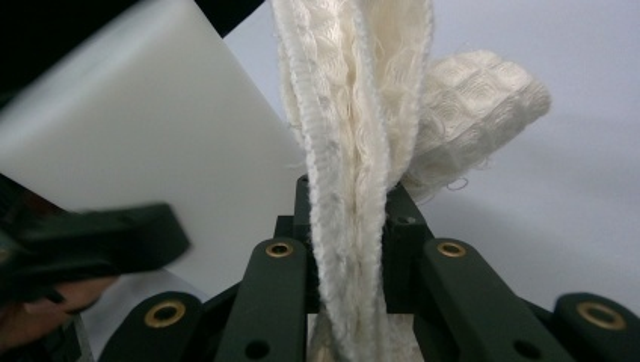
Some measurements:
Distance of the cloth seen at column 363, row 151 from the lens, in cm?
8.0 cm
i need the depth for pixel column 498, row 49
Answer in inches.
8.7 in
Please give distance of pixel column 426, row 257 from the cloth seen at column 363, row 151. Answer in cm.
2.8 cm
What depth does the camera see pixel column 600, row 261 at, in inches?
5.0 in
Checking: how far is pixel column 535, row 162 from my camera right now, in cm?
16.3 cm
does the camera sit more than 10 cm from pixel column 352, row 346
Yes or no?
no
